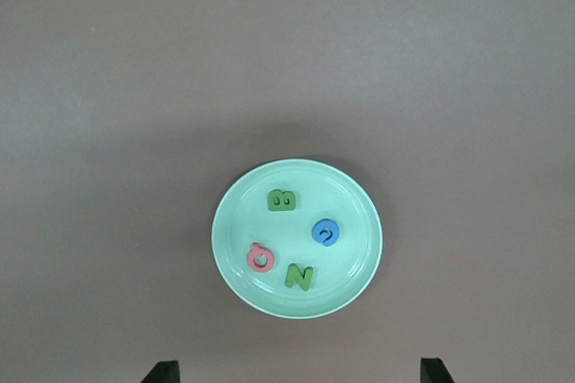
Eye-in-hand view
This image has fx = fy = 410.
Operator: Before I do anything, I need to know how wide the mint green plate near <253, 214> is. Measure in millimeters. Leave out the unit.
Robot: 199
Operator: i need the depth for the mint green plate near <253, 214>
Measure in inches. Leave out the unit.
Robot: 19.1
